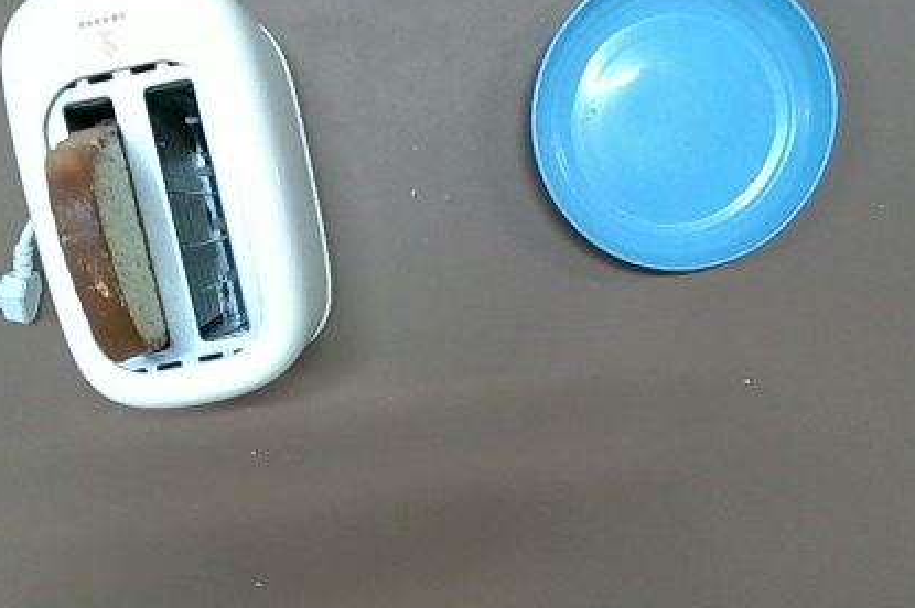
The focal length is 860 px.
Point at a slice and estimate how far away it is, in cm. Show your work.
Pixel: (89, 172)
Opposite edges: (77, 132), (131, 357)
Span in pixels = √((131 - 77)² + (357 - 132)²) = 231 px
Physical span ≈ 10.4 cm
Distance from the camera = focal length × physical span / span in pixels = 860 × 10.4 / 231 = 38.7 cm
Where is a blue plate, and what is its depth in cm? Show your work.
Pixel: (686, 82)
Opposite edges: (573, 224), (794, 3)
Span in pixels = √((794 - 573)² + (224 - 3)²) = 313 px
Physical span ≈ 19.6 cm
Distance from the camera = focal length × physical span / span in pixels = 860 × 19.6 / 313 = 53.9 cm
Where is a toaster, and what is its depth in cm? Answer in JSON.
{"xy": [146, 49], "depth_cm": 41.3}
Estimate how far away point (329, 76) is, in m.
0.571
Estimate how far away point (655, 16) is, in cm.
55.5
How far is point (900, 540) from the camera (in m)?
0.618
